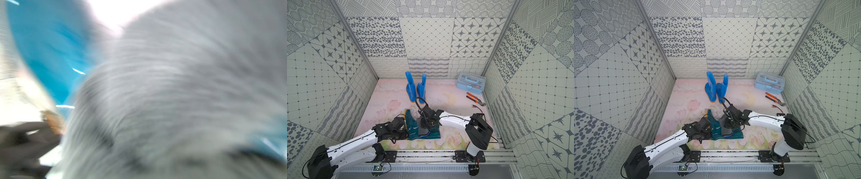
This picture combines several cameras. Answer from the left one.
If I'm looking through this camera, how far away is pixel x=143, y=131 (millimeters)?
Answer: 77 millimetres from the camera.
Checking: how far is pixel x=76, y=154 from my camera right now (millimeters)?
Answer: Roughly 68 millimetres from the viewpoint.
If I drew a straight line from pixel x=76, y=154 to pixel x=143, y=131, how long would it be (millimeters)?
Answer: Around 48 millimetres.
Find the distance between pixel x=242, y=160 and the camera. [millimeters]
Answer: Looks like 65 millimetres.
